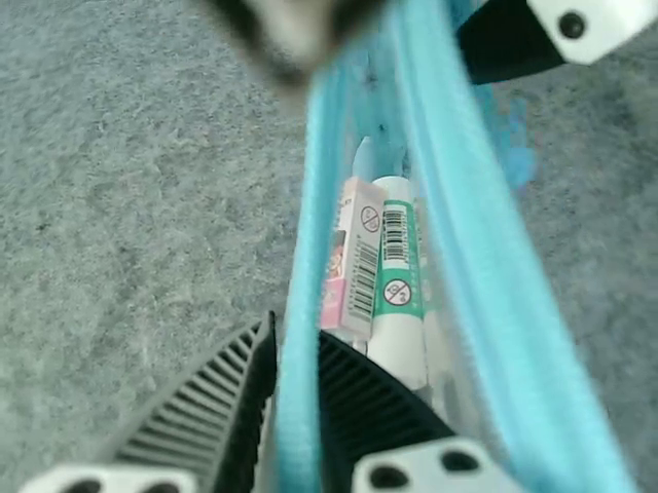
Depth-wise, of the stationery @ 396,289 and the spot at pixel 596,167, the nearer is the stationery @ 396,289.
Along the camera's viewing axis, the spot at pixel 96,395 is 0.17 m out.
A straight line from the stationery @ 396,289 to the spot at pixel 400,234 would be 0.02 m long.
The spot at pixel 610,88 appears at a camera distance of 0.20 m.
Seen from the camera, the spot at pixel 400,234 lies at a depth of 0.17 m.
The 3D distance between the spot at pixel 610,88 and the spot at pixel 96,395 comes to 0.24 m.
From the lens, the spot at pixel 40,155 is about 0.22 m away.
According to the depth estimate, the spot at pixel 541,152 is 0.19 m from the camera.
